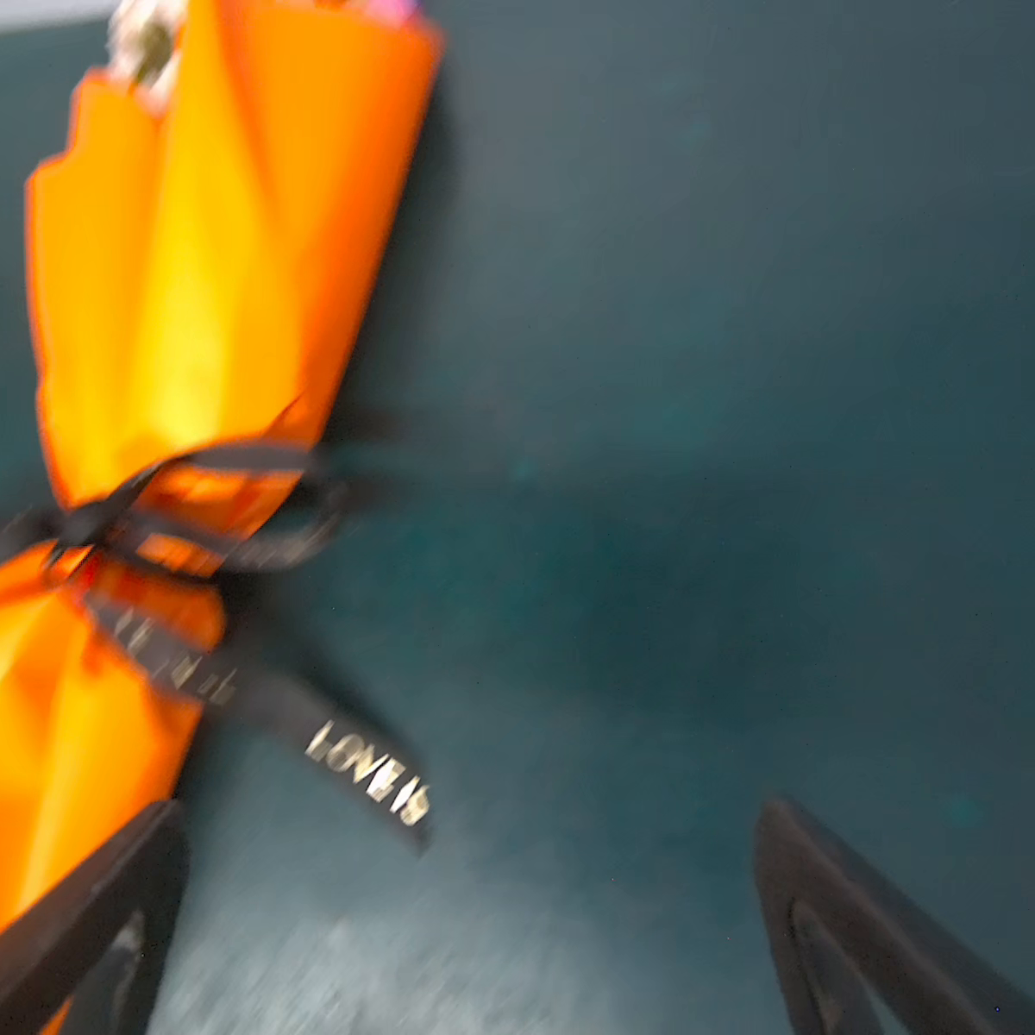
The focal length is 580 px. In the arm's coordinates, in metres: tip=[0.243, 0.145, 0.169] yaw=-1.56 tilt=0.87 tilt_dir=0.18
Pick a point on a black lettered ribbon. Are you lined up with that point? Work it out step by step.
Black lettered ribbon: at (188, 529)
Where the gripper would land if it went straight down: (524, 787)
Gap right in the image ≈ -0.140 m
Gap up in the image ≈ 0.100 m
Image right, in the arm's axes = (cos(yaw), sin(yaw)) = (cos(-1.56), sin(-1.56)) = (0.011, -1.000)
Image up, in the arm's axes = (-sin(yaw), cos(yaw)) = (1.000, 0.011)
Move = gap right * image right + gap up * image up = -0.140 * (0.011, -1.000) + 0.100 * (1.000, 0.011) = (0.098, 0.141) m
Target = tip + move = (0.243, 0.145) + (0.098, 0.141) = (0.341, 0.286) m
Distance to move = sqrt(0.098^2 + 0.141^2) = 0.172 m
Lined up (within 0.02 m)? 0.172 >= 0.02, so no
